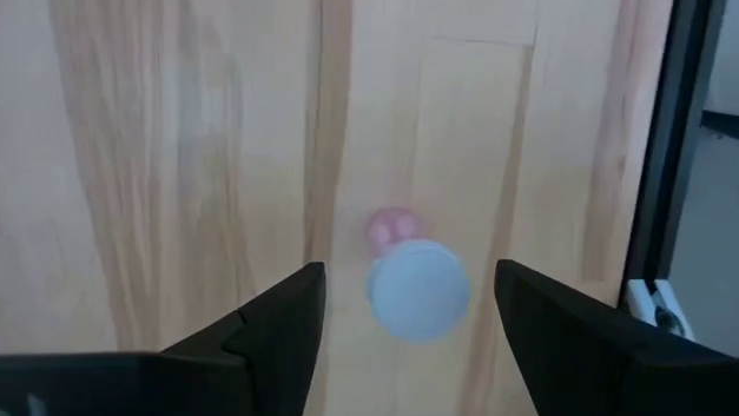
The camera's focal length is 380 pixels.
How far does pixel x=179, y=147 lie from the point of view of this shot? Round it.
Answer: 6 inches
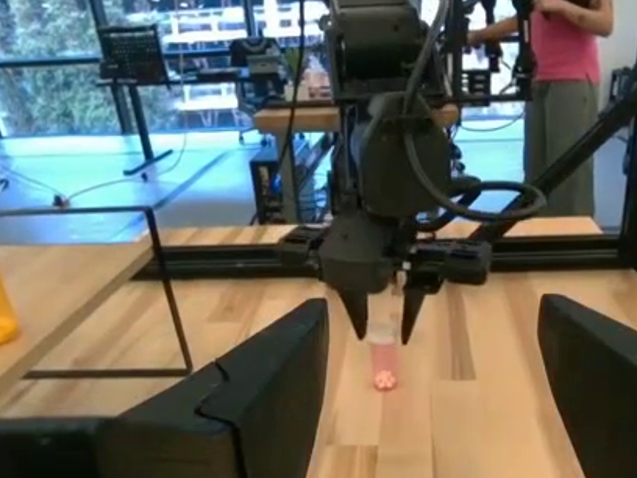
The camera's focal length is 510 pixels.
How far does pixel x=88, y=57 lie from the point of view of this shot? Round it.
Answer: 173 inches
